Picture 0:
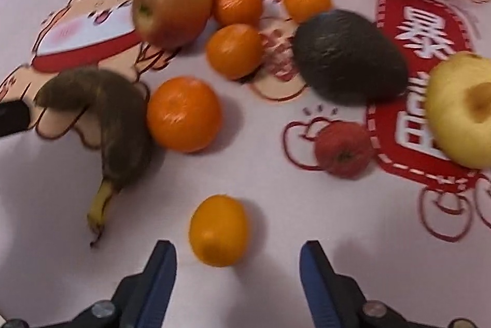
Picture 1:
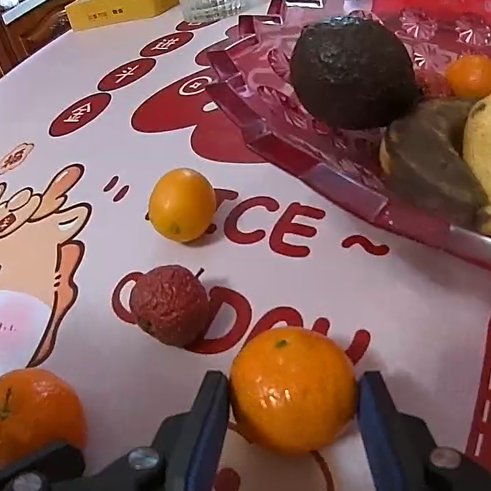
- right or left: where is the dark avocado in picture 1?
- Right
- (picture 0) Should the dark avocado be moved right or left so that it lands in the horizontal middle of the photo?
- Left
